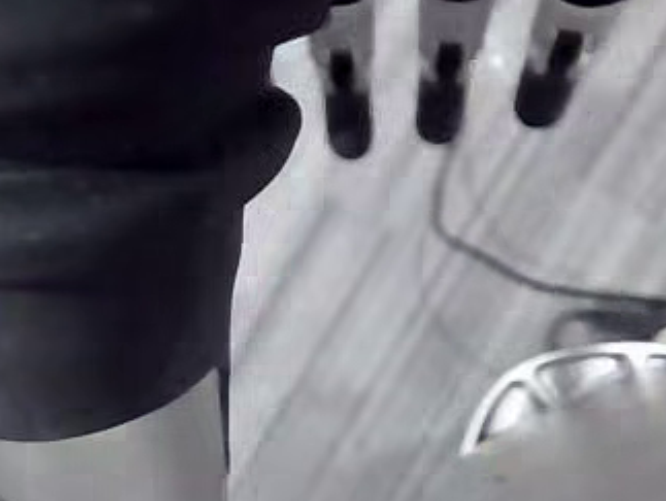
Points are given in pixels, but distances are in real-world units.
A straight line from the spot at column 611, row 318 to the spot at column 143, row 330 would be 0.520 m long.
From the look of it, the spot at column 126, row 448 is 0.110 m from the camera.
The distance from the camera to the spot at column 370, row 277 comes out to 0.598 m.
